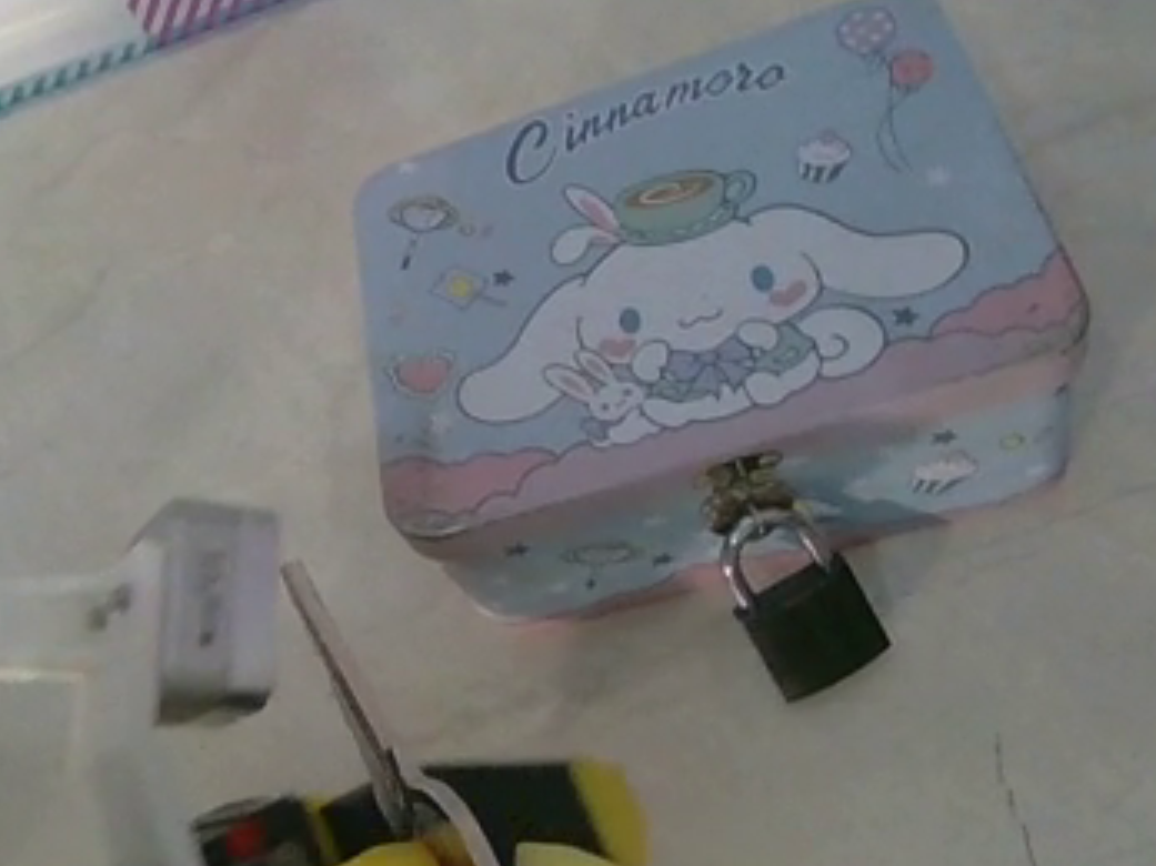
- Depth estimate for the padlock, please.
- Approximately 33.7 centimetres
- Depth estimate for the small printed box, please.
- Approximately 33.3 centimetres
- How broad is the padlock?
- Approximately 3.0 centimetres
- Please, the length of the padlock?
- Approximately 5.1 centimetres
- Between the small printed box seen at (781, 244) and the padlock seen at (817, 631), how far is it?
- Approximately 10.0 centimetres
